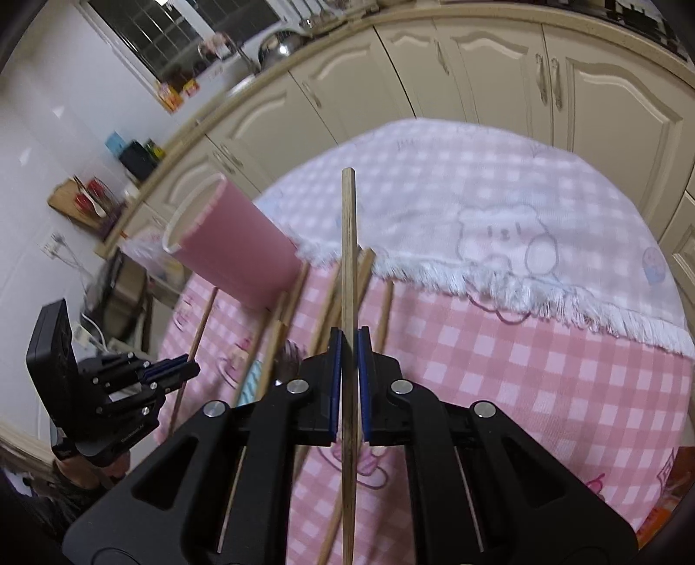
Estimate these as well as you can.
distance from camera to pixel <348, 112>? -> around 107.5 cm
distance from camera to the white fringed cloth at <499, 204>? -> around 18.4 cm
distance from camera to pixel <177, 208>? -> around 103.7 cm
